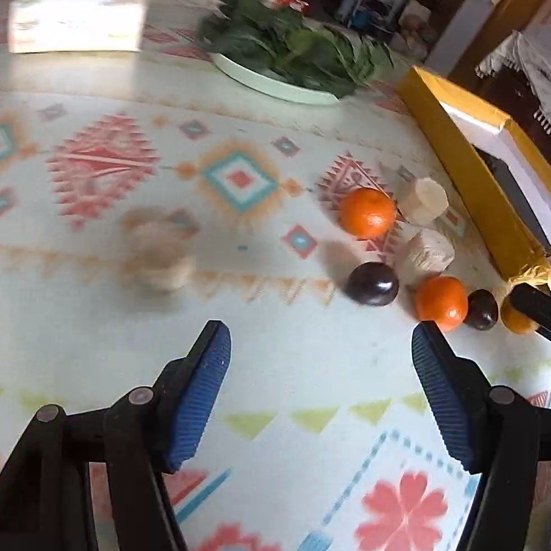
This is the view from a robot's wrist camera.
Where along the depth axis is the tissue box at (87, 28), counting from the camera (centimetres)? 21.4 centimetres
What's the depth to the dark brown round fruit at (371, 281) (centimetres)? 17.9 centimetres
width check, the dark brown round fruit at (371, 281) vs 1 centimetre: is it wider Yes
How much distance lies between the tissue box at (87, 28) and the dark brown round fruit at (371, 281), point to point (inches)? 12.5 inches
